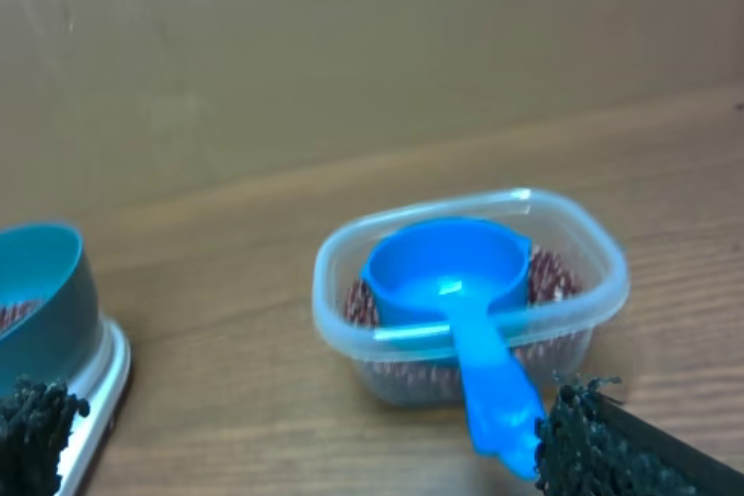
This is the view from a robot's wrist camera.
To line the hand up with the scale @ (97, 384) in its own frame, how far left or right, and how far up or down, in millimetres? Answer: left 141 mm / down 154 mm
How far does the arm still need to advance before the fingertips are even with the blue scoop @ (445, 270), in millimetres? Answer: ~202 mm
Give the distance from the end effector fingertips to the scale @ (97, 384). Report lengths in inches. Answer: ~10.8 in
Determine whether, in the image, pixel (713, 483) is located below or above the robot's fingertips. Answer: below
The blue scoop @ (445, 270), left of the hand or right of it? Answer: right
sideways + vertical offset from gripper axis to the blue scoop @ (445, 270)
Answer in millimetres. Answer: right 84 mm / down 81 mm
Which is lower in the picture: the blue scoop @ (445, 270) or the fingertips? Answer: the fingertips
